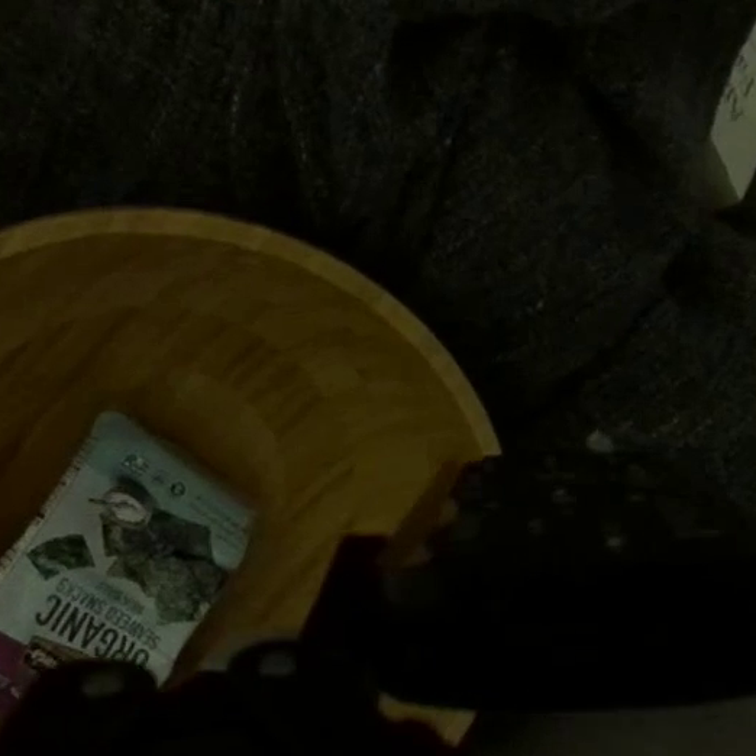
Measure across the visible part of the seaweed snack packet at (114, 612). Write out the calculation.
Real span ~ 8.7 cm
Opposite edges: (14, 541), (178, 658)
Span in pixels = sqrt((178 - 14)**2 + (658 - 541)**2) = 201 px
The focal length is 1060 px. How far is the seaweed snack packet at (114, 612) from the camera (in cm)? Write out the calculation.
Distance from the camera = focal length * real span / span in pixels = 1060 * 8.7 / 201 = 45.9 cm
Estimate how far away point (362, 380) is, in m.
0.436
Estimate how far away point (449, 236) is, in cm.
38.3
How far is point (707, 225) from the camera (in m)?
0.437
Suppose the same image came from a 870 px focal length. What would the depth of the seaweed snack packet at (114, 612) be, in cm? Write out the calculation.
Distance from the camera = focal length * real span / span in pixels = 870 * 8.7 / 201 = 37.7 cm
